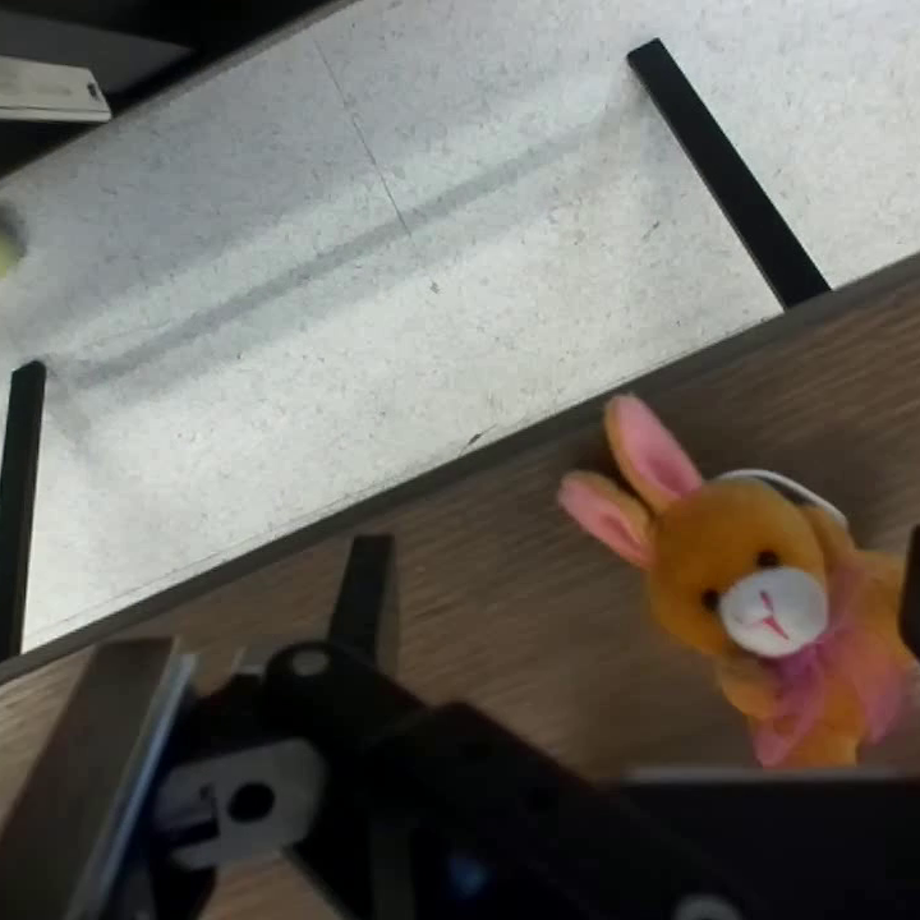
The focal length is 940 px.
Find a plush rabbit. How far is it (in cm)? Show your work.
Pixel: (778, 598)
Opposite edges: (625, 396), (885, 733)
Apparent size = √((885 - 625)² + (733 - 396)²) = 426 px
True size ≈ 8.5 cm
Depth = focal length × true size / apparent size = 940 × 8.5 / 426 = 18.8 cm
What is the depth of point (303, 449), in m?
1.00
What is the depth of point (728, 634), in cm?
18.6
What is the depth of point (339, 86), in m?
0.87
